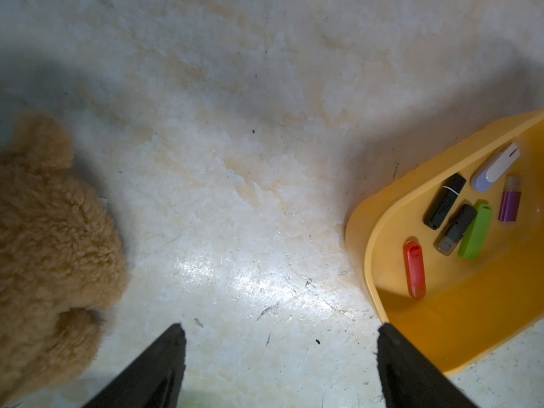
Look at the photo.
how far left-right is the brown plush bear near (48, 262) relative to the hand
A rough figure will do. Say it as you would aloud.
Fourteen centimetres left.
Along the line the hand is pointing, how far ahead of the fingertips does the brown plush bear near (48, 262) lie? A rough figure will do. Say it as you would aloud.
Four centimetres.
